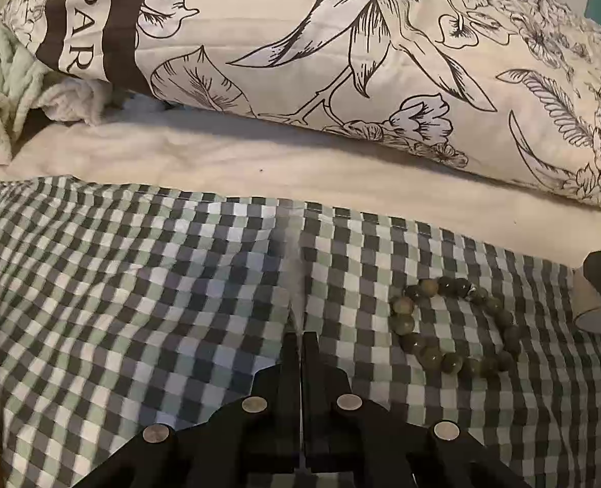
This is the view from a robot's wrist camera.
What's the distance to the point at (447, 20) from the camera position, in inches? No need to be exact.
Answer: 7 inches
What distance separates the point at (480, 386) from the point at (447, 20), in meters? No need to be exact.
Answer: 0.24 meters
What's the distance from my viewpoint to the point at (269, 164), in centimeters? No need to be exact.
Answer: 26 centimeters
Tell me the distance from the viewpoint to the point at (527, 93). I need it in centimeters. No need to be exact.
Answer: 17 centimeters
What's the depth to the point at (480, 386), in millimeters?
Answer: 133 millimeters
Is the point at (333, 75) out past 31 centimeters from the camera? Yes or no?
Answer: No
